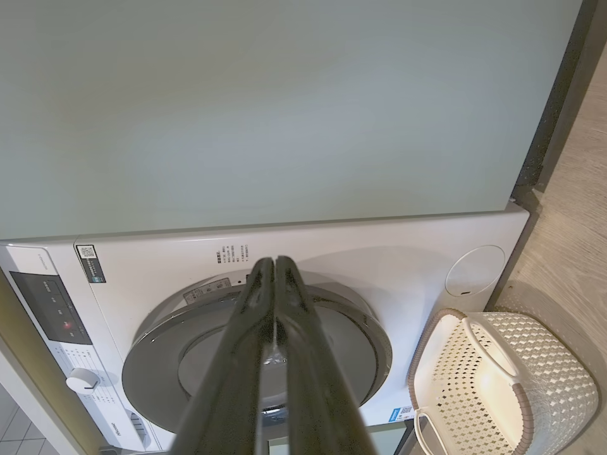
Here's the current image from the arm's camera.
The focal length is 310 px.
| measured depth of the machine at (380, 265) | 0.495 m. |
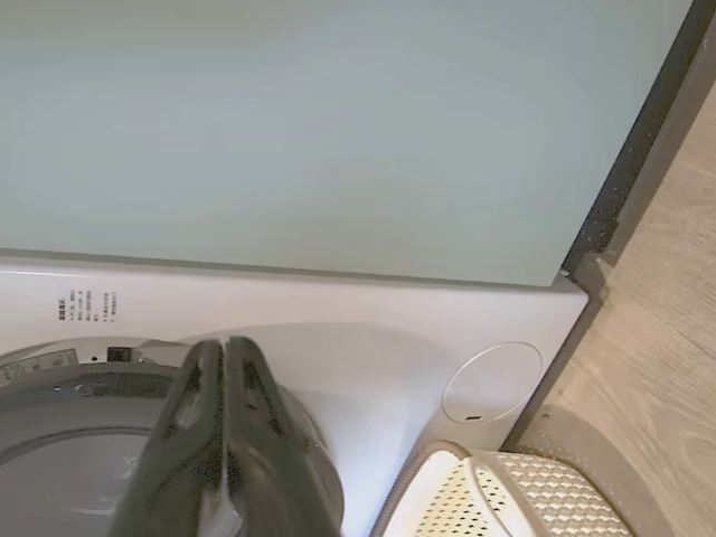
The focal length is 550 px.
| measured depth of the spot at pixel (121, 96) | 0.333 m. |
